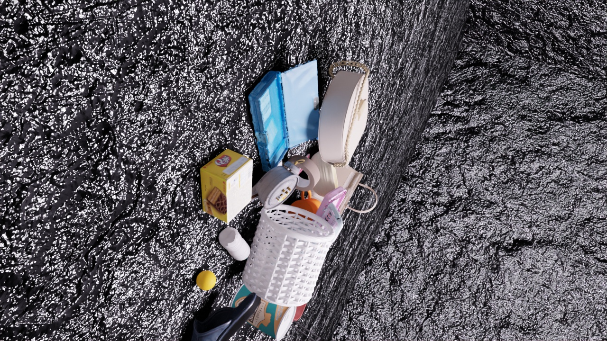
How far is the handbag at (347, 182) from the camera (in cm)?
137.5
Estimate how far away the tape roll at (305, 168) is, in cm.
109.8
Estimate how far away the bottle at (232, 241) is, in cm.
97.4
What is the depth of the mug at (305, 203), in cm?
128.1
